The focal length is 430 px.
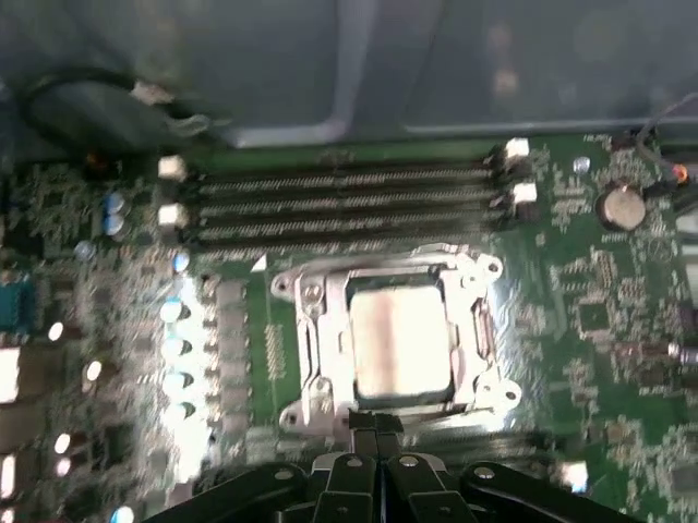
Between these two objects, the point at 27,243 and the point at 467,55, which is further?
the point at 27,243

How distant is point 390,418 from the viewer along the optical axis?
6.16 inches

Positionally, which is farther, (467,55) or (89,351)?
(89,351)

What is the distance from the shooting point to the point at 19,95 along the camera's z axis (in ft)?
0.450

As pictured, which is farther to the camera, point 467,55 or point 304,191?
point 304,191

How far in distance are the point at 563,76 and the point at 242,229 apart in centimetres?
14.4

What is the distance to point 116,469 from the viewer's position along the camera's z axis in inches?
6.75

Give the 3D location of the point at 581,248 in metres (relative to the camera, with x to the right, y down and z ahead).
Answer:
(0.111, -0.009, 0.203)

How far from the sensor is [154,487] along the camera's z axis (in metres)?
0.172

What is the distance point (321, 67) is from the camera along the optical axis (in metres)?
0.152

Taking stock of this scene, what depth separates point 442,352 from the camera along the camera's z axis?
7.17 inches

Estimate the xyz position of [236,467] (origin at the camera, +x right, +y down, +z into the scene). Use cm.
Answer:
(-4.5, 8.2, 17.5)

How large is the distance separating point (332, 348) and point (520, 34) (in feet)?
0.435

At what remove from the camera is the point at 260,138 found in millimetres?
196

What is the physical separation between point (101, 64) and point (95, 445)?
0.452ft

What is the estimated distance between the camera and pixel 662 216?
0.209 m

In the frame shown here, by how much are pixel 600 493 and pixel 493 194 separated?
0.457ft
